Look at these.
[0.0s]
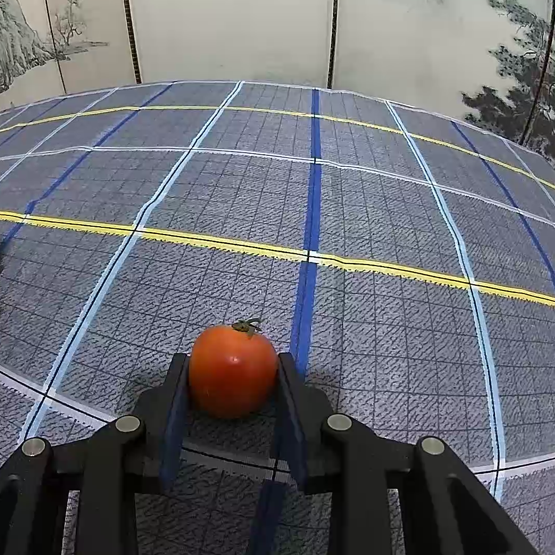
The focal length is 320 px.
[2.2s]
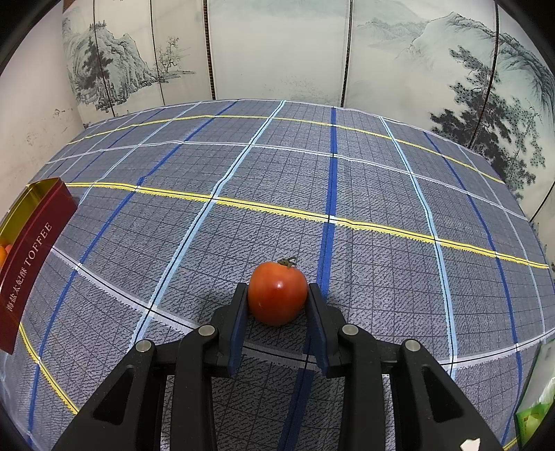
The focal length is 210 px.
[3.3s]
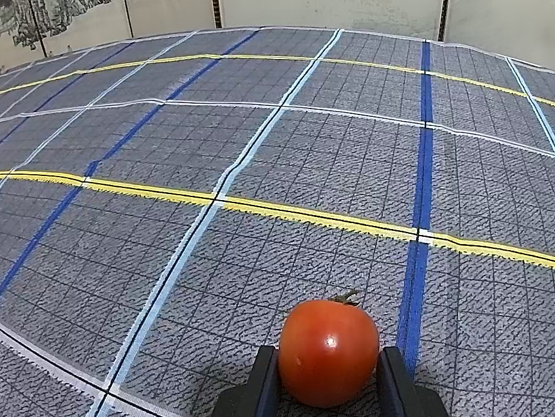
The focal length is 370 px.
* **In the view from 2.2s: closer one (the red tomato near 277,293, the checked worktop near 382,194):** red tomato
